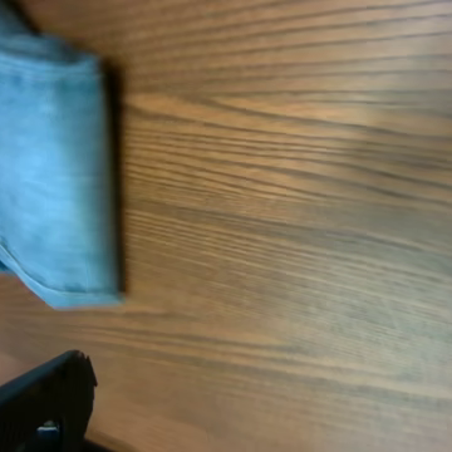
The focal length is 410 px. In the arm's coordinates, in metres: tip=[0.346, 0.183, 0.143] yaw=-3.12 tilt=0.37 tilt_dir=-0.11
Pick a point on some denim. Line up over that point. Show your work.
Denim: at (0, 186)
Spot straight below the gripper: (382, 194)
Gap right in the image ≈ -0.269 m
Gap up in the image ≈ -0.017 m
Image right, in the arm's axes = (cos(yaw), sin(yaw)) = (cos(-3.12), sin(-3.12)) = (-1.000, -0.022)
Image up, in the arm's axes = (-sin(yaw), cos(yaw)) = (0.022, -1.000)
Move = gap right * image right + gap up * image up = -0.269 * (-1.000, -0.022) + (-0.017) * (0.022, -1.000) = (0.269, 0.023) m
Goal = tip + move = (0.346, 0.183) + (0.269, 0.023) = (0.615, 0.206) m
Distance to move = sqrt(0.269^2 + 0.023^2) = 0.270 m
Already lined up (within 0.02 m)? 0.270 >= 0.02, so no
